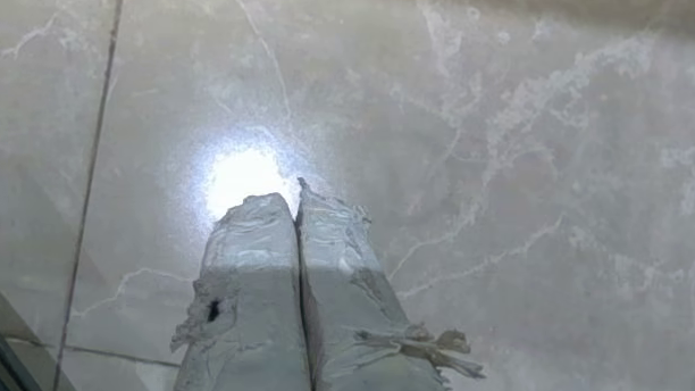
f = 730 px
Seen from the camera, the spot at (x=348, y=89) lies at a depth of 0.64 m.
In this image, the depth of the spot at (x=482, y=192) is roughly 0.64 m.
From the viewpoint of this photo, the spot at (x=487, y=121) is 0.65 m away.
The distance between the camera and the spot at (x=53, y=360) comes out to 0.57 m.
